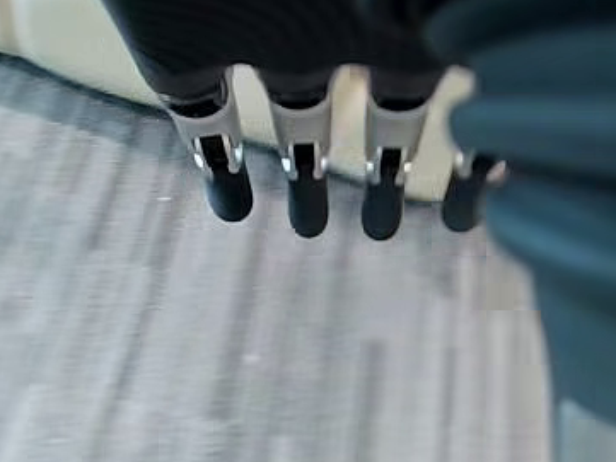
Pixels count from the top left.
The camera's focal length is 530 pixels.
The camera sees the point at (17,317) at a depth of 0.611 m.
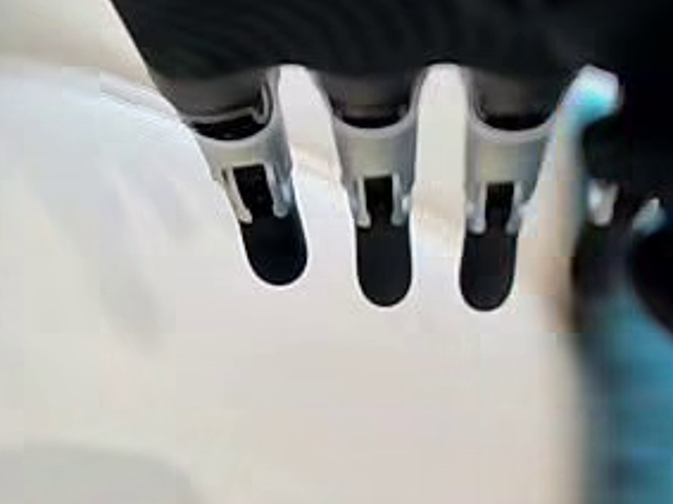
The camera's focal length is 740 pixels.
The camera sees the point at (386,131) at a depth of 0.146 m.
